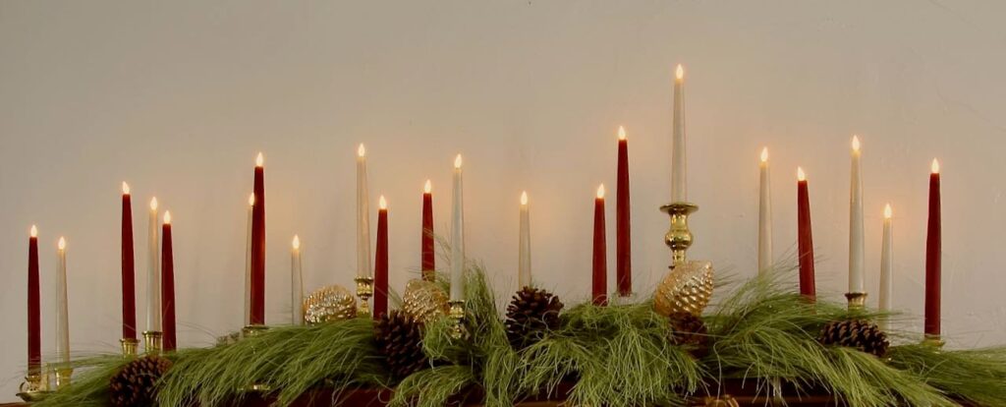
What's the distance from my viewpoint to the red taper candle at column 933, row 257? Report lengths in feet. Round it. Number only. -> 9
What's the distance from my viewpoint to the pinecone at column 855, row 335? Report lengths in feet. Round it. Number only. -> 8
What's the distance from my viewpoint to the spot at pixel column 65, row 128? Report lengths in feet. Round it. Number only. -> 11
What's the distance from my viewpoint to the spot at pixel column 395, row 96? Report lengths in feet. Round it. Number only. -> 10
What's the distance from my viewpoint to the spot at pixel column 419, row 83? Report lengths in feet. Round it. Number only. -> 10
